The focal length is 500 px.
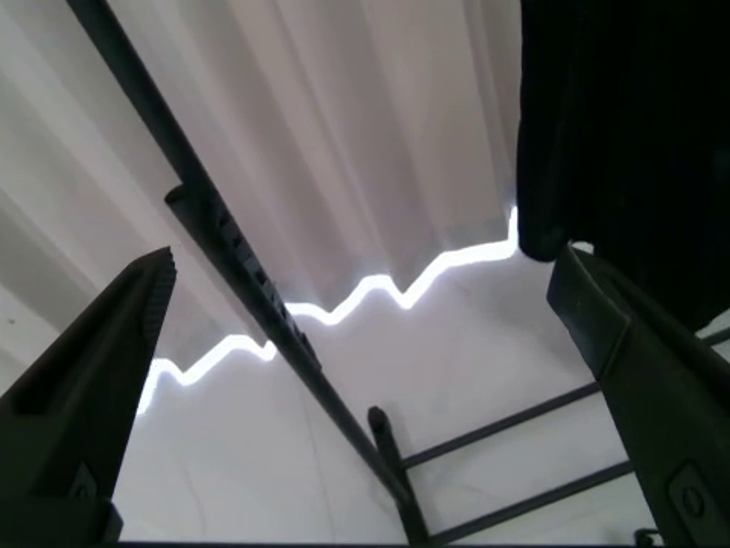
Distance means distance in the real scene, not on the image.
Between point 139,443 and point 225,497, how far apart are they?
0.908 feet

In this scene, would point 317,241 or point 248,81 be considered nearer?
point 248,81

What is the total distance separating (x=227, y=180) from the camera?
0.97 m

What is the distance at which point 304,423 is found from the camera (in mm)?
1022

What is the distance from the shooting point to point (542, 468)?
867mm

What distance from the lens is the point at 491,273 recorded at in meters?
1.15

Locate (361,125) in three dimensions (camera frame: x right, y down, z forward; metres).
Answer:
(-0.010, -0.284, 0.960)

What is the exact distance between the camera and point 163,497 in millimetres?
985

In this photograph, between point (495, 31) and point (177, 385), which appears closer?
point (495, 31)

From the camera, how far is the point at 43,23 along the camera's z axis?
0.70m

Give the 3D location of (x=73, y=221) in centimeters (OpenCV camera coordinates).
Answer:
(-58.2, -10.4, 94.1)

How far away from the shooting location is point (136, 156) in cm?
87.8

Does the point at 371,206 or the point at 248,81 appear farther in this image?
the point at 371,206

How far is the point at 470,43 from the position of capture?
2.972 feet

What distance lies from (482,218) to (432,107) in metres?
0.34

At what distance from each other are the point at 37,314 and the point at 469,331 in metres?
0.94

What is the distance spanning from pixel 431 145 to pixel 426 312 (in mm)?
361

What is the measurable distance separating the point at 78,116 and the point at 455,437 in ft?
2.89

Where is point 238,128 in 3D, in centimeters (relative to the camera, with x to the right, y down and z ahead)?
(-23.6, -26.7, 90.0)

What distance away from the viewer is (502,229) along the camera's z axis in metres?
1.22

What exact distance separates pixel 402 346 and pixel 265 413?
0.33 m
